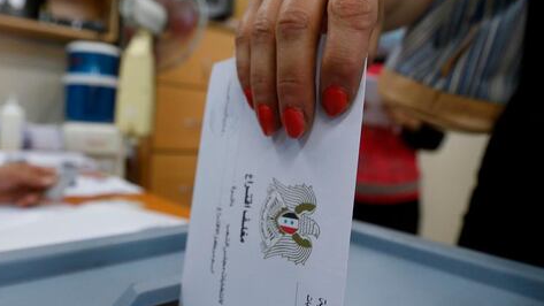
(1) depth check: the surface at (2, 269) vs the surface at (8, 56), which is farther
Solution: The surface at (8, 56)
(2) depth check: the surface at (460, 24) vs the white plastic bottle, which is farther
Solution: The white plastic bottle
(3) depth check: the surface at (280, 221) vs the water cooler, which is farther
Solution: The water cooler
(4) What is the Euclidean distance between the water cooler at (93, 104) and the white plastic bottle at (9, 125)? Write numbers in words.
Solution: Twenty-eight centimetres
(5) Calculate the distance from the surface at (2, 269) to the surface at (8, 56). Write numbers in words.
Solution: One hundred fifty-nine centimetres
